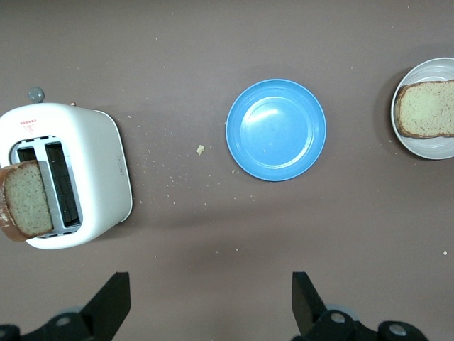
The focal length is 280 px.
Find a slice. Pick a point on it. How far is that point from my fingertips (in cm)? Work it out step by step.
Where the fingertips would meet: at (211, 277), depth ~ 16.4 cm
Slice: at (25, 219), depth ~ 36.5 cm
Ahead = object depth - fingertip depth = 36.5 - 16.4 = 20.1 cm
Right of the fingertips ~ -26.2 cm
Down from the fingertips ~ 0.0 cm
Total distance = sqrt(ahead**2 + right**2 + down**2) = sqrt(20.1**2 + (-26.2)**2 + 0.0**2) = 33.0 cm
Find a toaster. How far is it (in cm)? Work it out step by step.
Position in the image: (74, 141)
Edge pixels: (49, 103), (81, 244)
Span in pixels = sqrt((81 - 49)**2 + (244 - 103)**2) = 145 px
True span ~ 21.4 cm
Depth = focal length * true span / span in pixels = 280 * 21.4 / 145 = 41.3 cm
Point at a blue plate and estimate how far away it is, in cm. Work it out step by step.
Position in the image: (277, 122)
Edge pixels: (231, 152), (321, 107)
Span in pixels = sqrt((321 - 231)**2 + (152 - 107)**2) = 101 px
True span ~ 19.8 cm
Depth = focal length * true span / span in pixels = 280 * 19.8 / 101 = 54.9 cm
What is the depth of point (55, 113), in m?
0.398
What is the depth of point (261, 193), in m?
0.577
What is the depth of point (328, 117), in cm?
56.4
